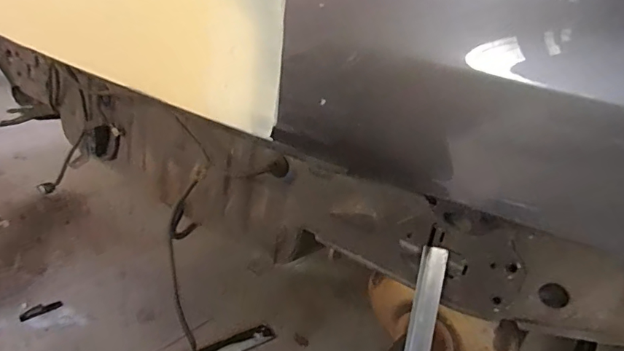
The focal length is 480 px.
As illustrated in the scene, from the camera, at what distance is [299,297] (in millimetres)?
1202

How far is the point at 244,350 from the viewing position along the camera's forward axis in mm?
1045

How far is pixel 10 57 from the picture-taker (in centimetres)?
104.0

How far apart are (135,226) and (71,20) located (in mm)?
865

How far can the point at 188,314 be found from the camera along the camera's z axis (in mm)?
1119

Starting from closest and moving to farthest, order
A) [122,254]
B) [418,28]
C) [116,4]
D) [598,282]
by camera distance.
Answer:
[418,28] < [598,282] < [116,4] < [122,254]

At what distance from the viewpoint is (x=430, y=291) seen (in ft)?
1.824

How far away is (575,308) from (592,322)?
1.8 cm

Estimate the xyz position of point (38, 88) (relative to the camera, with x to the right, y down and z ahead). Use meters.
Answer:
(-0.579, -0.184, 1.023)

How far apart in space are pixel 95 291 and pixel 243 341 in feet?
1.211

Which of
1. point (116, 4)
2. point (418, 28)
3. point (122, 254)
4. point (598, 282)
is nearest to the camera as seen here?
point (418, 28)

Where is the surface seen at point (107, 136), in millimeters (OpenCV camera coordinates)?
(-365, -70, 864)

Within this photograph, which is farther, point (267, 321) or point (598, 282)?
point (267, 321)

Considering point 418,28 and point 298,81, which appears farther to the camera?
point 298,81

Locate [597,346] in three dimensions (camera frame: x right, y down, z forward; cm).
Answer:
(39.0, 23.5, 65.3)

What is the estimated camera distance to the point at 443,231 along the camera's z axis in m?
0.544

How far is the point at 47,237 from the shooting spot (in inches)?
50.50

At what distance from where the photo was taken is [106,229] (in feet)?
4.471

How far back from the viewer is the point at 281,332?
1108 millimetres

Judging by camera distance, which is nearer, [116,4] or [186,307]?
[116,4]

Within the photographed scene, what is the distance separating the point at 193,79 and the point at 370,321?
0.827 metres

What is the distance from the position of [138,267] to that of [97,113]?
492 millimetres

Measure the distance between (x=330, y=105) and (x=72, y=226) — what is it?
1.185 meters
